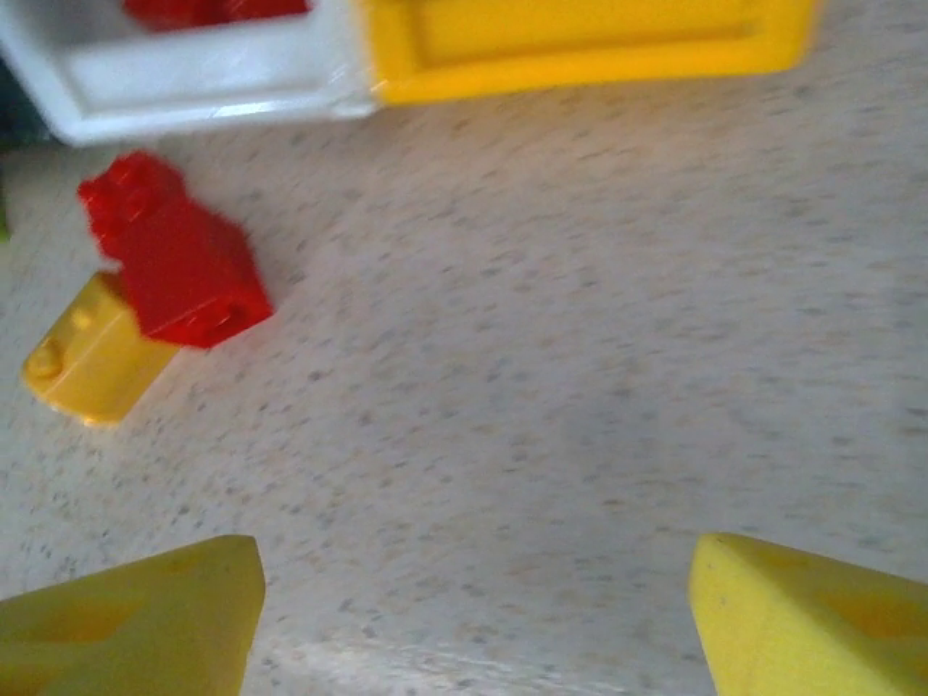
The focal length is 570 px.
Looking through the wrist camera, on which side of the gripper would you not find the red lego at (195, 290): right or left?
right
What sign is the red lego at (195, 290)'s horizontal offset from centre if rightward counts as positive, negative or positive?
negative
